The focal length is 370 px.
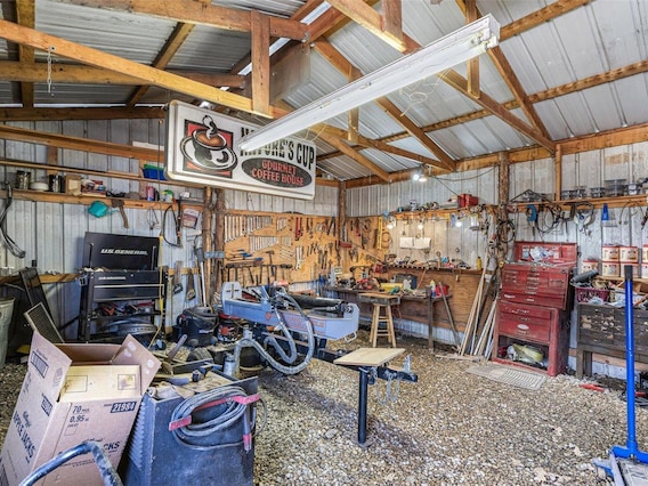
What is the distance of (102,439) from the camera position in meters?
1.93

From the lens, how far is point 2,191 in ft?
16.5

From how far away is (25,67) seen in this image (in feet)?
11.4

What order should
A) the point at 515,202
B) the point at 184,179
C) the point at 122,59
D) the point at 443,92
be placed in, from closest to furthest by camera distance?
the point at 122,59, the point at 184,179, the point at 443,92, the point at 515,202

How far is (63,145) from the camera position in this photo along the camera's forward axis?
18.1ft

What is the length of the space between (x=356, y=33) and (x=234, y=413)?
3825 mm

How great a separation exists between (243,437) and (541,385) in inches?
151

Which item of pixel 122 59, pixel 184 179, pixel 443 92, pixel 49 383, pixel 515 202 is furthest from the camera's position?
pixel 515 202

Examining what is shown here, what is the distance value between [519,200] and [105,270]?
235 inches

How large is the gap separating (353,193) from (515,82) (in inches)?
176

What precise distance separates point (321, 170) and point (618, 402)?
250 inches

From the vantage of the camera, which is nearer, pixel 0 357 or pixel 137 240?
pixel 0 357

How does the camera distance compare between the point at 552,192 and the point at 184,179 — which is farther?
the point at 552,192

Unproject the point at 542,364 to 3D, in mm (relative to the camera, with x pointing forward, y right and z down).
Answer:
(4991, 2945, 1636)

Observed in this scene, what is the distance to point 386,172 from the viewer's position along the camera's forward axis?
7454 mm

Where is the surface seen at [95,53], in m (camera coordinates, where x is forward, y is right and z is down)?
(2.86, -1.72, -1.43)

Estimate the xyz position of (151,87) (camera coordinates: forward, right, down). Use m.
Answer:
(4.97, -2.27, -2.05)

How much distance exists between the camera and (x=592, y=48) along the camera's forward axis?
11.9 ft

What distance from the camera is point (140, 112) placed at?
5.94 m

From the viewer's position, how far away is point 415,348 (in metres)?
6.11

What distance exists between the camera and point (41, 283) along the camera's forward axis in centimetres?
521

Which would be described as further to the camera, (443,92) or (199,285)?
(199,285)

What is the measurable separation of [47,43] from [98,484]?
2860 millimetres
